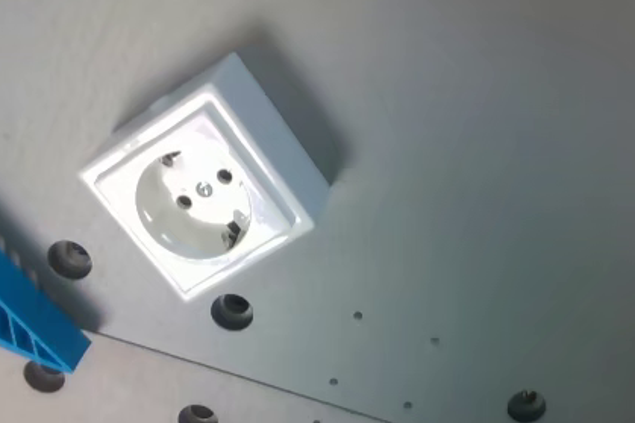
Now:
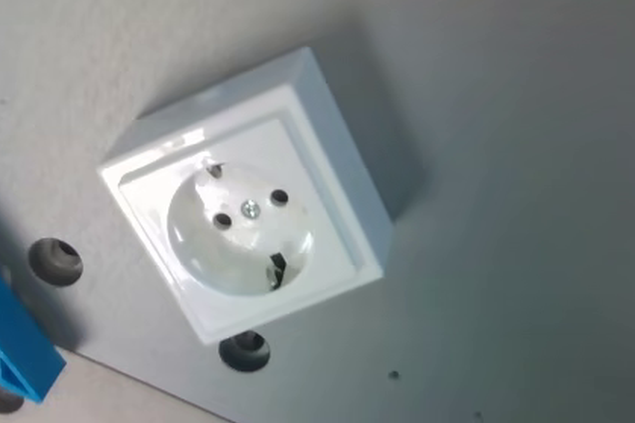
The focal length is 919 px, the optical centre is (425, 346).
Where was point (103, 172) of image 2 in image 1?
[83, 175]
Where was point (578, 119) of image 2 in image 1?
[463, 76]
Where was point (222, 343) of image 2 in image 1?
[212, 308]
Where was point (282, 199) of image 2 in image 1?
[227, 177]
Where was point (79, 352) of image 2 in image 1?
[101, 332]
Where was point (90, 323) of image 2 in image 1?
[106, 307]
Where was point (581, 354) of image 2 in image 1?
[510, 274]
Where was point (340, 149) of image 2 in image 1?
[266, 130]
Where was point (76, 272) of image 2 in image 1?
[88, 266]
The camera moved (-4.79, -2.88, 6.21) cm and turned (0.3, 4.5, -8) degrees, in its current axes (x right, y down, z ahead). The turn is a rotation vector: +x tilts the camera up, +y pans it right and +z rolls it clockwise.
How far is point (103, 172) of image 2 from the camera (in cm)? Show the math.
In image 1: (83, 175)
Lens distortion: small
Corrected for the turn = (83, 175) rotated by (-0.3, -4.5, 8) degrees = (27, 122)
Shift in x = 27 - 103 = -76 px
Pixels from centre = 27 - 425 = -398 px
Depth = (focal length × move right - pixels from centre × move ahead) / shift = (919 × (-4.79) - (-398) × 6.21) / (-76) = (-4402.01 - (-2471.58)) / (-76) = -1930.43 / (-76) = 25.4 cm
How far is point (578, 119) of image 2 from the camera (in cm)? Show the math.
In image 1: (463, 76)
Lens distortion: small
Corrected for the turn = (463, 76) rotated by (-0.3, -4.5, 8) degrees = (428, 85)
Shift in x = 428 - 578 = -150 px
Pixels from centre = 428 - 425 = 3 px
Depth = (focal length × move right - pixels from centre × move ahead) / shift = (919 × (-4.79) - 3 × 6.21) / (-150) = (-4402.01 - 18.63) / (-150) = -4420.64 / (-150) = 29.5 cm
